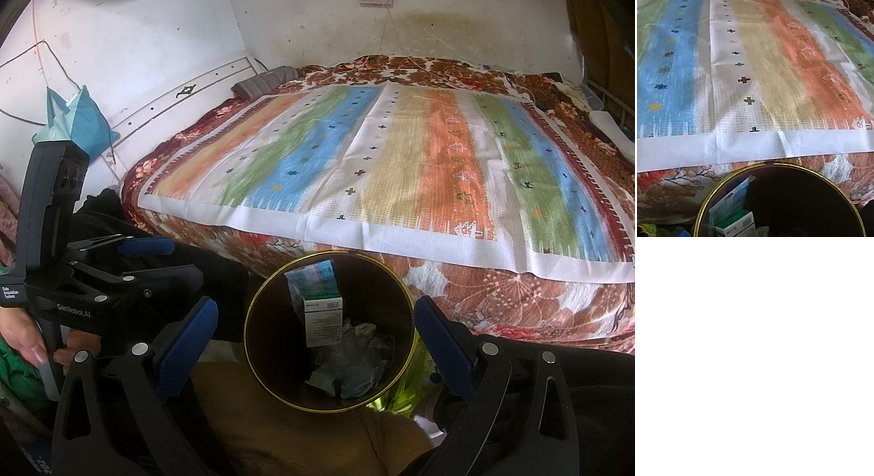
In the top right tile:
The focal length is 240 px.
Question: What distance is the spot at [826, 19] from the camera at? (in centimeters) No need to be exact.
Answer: 85

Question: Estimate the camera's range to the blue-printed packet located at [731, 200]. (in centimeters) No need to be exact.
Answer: 35

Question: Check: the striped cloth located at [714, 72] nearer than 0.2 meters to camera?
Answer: No.

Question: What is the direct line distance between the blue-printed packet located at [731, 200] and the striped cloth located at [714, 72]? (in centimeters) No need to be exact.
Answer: 23

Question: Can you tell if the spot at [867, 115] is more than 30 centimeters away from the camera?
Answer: Yes.

